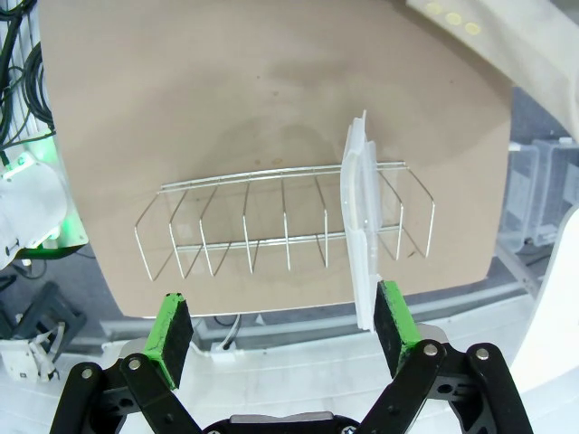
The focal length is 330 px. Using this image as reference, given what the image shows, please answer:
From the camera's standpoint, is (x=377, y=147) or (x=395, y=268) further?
(x=395, y=268)

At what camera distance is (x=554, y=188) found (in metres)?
1.275

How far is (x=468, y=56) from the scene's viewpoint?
31.7cm

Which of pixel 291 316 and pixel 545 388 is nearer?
pixel 545 388

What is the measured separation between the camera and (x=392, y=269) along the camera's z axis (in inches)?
17.65

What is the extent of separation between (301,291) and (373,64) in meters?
0.312

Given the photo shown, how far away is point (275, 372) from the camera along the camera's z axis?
1.505m

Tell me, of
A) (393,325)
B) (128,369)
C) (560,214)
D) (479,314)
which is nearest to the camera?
(128,369)

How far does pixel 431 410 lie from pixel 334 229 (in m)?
1.235

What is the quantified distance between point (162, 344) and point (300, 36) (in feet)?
1.070

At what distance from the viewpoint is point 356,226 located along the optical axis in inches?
8.99

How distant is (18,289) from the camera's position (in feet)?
5.184

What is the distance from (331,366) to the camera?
149.7 centimetres

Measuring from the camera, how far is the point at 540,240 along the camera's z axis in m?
1.385

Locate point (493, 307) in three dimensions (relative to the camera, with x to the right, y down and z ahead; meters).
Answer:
(1.185, 0.489, 1.617)

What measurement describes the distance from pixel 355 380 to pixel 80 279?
1525mm

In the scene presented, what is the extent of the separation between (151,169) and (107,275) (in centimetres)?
19.5

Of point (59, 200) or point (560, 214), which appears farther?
point (560, 214)

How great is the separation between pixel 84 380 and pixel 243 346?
5.642ft

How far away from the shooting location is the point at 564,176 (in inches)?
49.32

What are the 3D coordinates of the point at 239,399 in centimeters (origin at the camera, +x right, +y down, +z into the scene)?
(-23.5, 82.1, 138.2)

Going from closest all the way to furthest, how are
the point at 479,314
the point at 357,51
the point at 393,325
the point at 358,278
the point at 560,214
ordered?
the point at 393,325 < the point at 358,278 < the point at 357,51 < the point at 560,214 < the point at 479,314

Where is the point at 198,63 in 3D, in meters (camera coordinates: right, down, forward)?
(-0.100, -0.176, 0.323)
